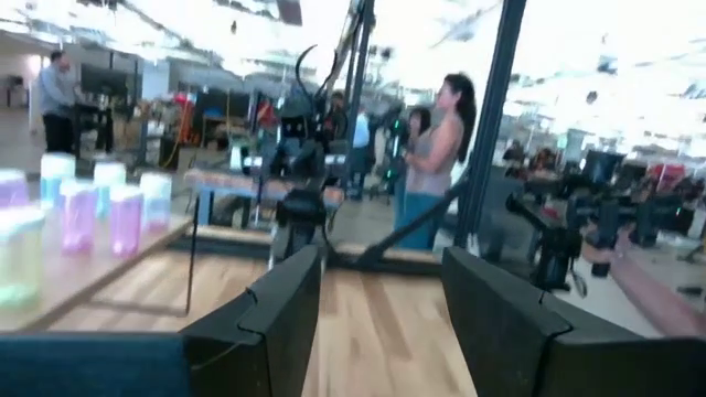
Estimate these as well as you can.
Prompt: Which way is the pink bottle seen at <126, 194> from the gripper, left or right? Tell me briefly.
Response: Left, that's it.

Prompt: The white cap seen at <108, 171>, relative to the gripper: left side or right side? Tell me briefly.
Response: I'm going with left.

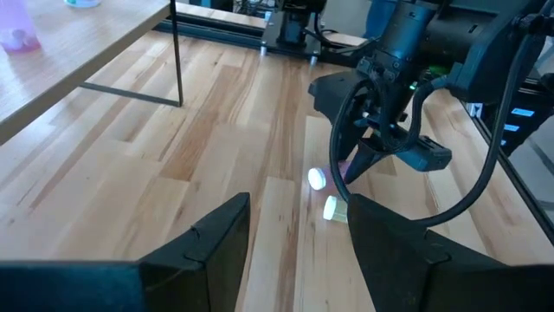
Prompt: Which way is the white cap seen at <316, 174> from the gripper, left or right? Tell me briefly.
Response: Right, that's it.

Prompt: The pink bottle seen at <18, 35>, relative to the gripper: left side or right side? Tell me briefly.
Response: I'm going with left.

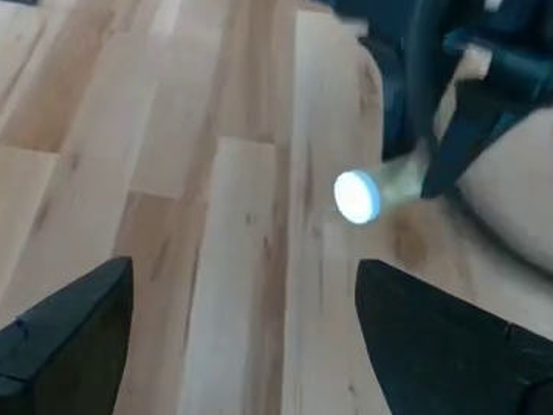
Prompt: Which way is the white cap from the gripper, left or right? Tell me briefly.
Response: Right, that's it.

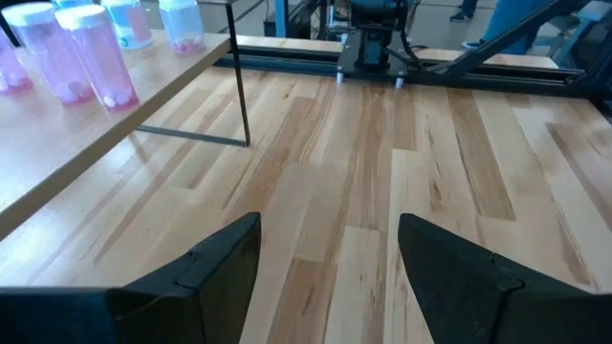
Prompt: Which way is the white cap seen at <17, 14> from the gripper, left or right? Tell me briefly.
Response: Left, that's it.

